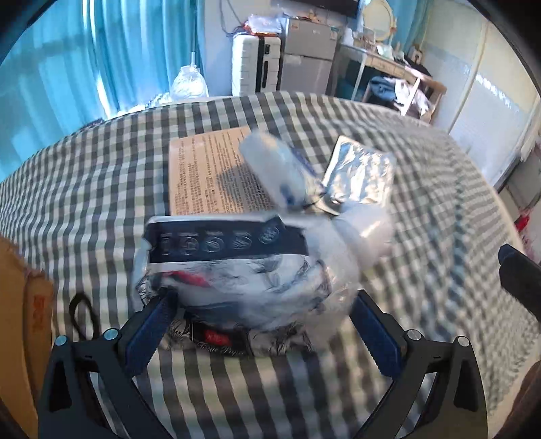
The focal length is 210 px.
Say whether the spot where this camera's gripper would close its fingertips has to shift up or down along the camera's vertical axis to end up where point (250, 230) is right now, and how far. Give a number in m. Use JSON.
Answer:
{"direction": "up", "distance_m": 0.035}

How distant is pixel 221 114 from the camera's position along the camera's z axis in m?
0.192

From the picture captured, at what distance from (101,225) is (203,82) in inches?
50.47

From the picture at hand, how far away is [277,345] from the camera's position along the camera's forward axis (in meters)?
0.104

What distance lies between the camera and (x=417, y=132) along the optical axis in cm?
24.2

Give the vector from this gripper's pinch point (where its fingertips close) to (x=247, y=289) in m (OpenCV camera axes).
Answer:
(-0.006, -0.009, -0.043)

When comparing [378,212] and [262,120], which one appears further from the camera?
[262,120]

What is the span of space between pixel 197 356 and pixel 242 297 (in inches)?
2.27

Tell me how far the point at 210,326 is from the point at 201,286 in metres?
0.028

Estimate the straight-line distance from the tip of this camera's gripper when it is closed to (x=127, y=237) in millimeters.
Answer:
107

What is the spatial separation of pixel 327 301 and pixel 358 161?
150 millimetres

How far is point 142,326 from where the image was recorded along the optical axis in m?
0.067

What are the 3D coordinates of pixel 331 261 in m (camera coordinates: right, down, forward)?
(0.032, 0.015, 0.094)

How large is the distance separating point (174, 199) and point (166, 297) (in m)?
0.066

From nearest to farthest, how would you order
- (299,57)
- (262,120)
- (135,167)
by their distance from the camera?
1. (135,167)
2. (262,120)
3. (299,57)

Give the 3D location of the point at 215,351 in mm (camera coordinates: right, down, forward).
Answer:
(-27, 71, 104)

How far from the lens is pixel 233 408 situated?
89mm

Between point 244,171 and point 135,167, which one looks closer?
point 244,171

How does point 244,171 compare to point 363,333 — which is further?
point 244,171

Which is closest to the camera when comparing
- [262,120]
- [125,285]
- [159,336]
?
[159,336]

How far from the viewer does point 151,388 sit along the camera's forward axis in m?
0.088

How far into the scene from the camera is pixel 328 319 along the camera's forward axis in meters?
0.094

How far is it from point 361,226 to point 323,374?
0.310 ft

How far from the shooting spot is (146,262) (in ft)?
0.312

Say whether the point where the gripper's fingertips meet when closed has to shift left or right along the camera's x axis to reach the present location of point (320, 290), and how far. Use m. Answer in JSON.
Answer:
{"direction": "right", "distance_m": 0.026}

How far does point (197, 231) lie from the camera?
10.2cm

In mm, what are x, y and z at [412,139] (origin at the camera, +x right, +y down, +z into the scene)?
(199, -121, 204)
